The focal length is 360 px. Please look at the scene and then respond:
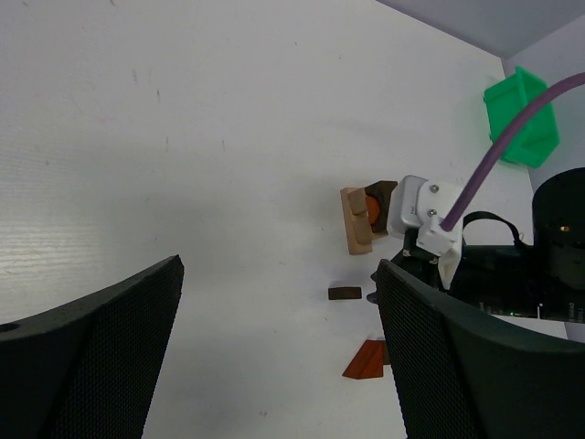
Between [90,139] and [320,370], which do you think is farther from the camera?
[320,370]

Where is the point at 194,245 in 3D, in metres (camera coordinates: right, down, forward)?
(-0.101, 0.025, 0.373)

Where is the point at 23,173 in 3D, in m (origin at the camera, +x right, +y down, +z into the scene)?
(-0.234, -0.042, 0.309)

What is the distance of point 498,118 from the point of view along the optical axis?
73.8 centimetres

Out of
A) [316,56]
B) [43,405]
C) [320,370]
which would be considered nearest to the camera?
[43,405]

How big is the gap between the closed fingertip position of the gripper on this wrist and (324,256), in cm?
31.2

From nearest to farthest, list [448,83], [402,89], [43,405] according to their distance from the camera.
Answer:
[43,405] → [402,89] → [448,83]

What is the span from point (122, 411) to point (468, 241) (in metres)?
0.638

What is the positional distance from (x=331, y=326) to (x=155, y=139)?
0.972 ft

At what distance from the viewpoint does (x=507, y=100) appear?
2.372 feet

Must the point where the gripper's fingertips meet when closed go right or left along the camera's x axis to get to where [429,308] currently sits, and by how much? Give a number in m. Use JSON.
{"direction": "right", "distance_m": 0.041}

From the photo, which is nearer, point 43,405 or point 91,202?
point 43,405

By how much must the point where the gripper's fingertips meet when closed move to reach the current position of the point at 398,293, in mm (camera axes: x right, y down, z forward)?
(41, 6, -32)

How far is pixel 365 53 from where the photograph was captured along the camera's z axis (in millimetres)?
586

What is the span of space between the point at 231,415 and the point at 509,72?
3.212 feet

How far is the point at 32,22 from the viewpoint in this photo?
1.108ft

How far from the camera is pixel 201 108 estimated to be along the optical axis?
411mm

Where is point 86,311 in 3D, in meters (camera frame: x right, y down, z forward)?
(-0.051, 0.022, 0.088)

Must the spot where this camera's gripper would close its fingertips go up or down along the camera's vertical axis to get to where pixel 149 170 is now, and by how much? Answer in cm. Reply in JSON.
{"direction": "up", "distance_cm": 7.0}

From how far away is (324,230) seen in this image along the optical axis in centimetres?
46.6

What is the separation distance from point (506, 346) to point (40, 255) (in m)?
0.348

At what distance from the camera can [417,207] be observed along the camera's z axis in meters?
0.236

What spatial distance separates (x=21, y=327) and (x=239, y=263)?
0.321m

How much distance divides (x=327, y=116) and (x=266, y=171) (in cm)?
14.2

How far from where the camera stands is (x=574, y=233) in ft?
0.650

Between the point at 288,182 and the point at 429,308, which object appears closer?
the point at 429,308

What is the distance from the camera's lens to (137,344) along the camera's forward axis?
0.108m
